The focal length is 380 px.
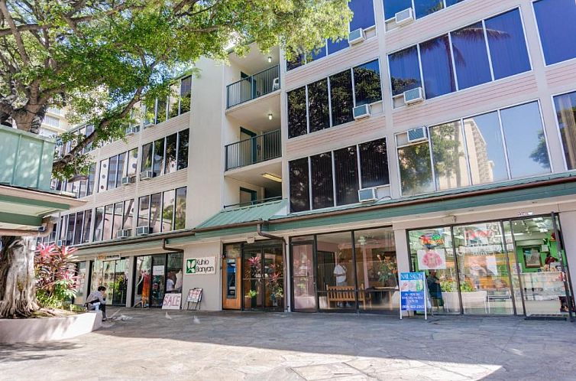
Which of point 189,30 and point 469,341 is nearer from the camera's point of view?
point 469,341

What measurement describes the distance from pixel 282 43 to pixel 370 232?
6.91m

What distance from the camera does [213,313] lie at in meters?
14.2

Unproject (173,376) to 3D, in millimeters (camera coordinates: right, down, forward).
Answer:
(-1618, 2606, 5297)

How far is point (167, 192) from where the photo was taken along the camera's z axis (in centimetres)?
1877

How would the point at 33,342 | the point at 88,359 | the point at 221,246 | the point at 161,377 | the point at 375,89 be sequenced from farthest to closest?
the point at 221,246, the point at 375,89, the point at 33,342, the point at 88,359, the point at 161,377

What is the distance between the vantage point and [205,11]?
36.3 feet

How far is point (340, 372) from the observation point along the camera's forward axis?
5137 mm

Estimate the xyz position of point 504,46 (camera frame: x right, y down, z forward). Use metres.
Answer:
(6.19, -4.11, 10.76)

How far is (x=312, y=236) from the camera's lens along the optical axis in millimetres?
13531

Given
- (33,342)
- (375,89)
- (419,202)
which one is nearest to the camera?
(33,342)

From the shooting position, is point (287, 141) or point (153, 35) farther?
point (287, 141)

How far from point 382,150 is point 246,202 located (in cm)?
650

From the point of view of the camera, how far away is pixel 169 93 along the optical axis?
41.5 feet

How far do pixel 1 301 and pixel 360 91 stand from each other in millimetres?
12060

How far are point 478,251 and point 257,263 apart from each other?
26.3 feet

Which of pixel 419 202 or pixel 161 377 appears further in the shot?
pixel 419 202

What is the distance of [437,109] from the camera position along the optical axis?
1162 cm

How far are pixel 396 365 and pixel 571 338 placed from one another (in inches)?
142

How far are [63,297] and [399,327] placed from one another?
31.1ft

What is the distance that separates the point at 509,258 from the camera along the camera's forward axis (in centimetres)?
994

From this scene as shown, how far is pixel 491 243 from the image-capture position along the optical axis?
10266mm

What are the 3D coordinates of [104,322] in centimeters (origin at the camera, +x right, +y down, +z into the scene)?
(-589, 423, 1207)
